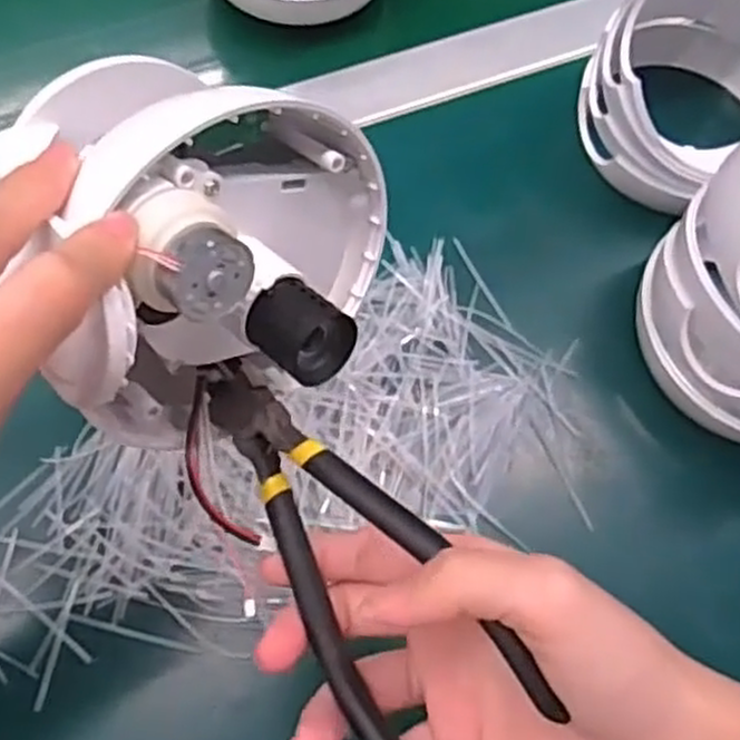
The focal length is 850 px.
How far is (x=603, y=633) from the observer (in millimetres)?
225

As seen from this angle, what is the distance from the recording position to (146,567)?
35.1 cm

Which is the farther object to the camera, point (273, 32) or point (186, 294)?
point (273, 32)

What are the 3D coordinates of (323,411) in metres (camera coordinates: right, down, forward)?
(-0.021, 0.018, 0.381)

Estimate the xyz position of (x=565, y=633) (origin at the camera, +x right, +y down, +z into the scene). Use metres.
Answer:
(0.049, 0.065, 0.222)

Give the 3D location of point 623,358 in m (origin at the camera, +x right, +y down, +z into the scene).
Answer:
(0.121, -0.006, 0.408)

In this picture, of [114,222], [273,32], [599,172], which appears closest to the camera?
[114,222]

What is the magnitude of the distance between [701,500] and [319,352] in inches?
8.99

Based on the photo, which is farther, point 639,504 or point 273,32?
point 273,32

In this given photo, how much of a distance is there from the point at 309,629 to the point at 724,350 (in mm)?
202

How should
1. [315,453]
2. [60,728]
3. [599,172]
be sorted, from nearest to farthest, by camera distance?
[315,453] → [60,728] → [599,172]

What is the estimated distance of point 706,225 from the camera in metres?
0.352

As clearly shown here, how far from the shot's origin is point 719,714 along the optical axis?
23.4 centimetres

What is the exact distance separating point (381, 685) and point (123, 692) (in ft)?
0.386

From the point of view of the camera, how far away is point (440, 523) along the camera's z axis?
14.56 inches

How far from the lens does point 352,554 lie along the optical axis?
0.932ft

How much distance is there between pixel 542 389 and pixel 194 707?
198mm

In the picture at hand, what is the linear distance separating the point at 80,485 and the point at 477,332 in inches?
7.52

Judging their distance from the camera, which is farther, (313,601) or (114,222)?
(313,601)

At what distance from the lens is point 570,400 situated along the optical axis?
397 millimetres

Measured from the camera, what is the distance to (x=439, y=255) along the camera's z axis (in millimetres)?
419

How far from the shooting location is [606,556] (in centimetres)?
38.0

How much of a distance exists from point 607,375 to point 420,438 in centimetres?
9.6
